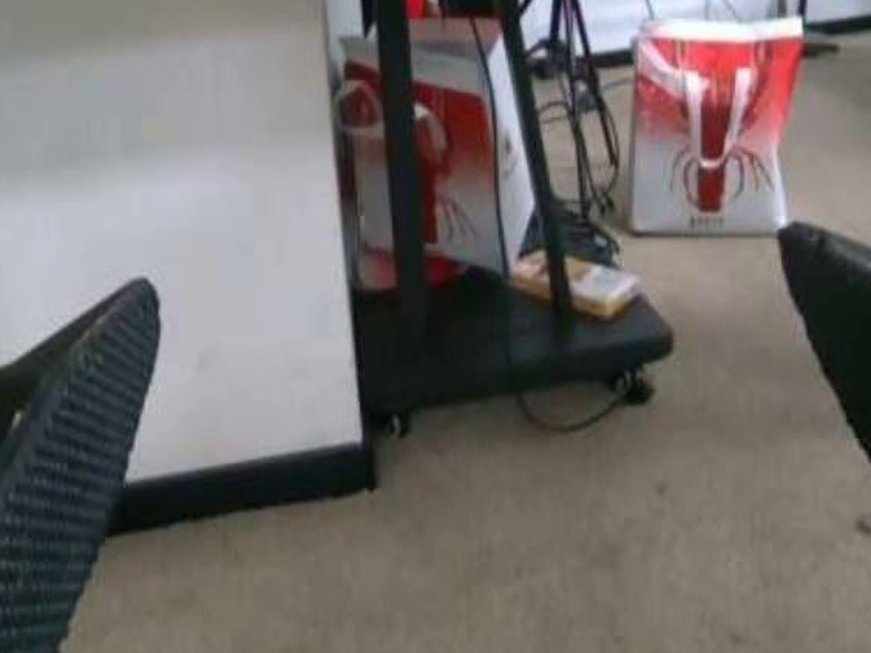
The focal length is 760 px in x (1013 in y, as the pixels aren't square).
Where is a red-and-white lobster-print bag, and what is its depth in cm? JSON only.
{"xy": [712, 82], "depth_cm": 137.4}
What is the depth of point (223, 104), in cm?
80.7
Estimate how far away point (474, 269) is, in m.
1.19
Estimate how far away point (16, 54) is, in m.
0.78
